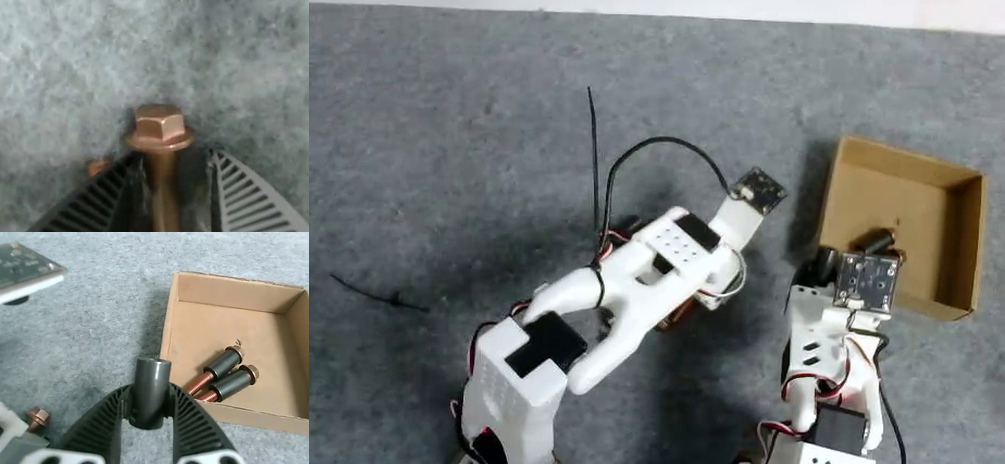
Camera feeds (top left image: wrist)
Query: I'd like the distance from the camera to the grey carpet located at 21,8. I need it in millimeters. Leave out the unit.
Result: 105
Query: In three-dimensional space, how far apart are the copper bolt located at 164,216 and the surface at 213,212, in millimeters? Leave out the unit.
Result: 18
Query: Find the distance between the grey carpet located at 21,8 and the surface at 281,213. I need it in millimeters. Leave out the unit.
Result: 87
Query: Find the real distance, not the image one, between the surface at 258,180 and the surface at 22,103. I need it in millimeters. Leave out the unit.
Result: 72
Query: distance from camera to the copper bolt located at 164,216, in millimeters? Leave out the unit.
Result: 115
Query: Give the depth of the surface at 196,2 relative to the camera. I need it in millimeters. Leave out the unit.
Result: 101
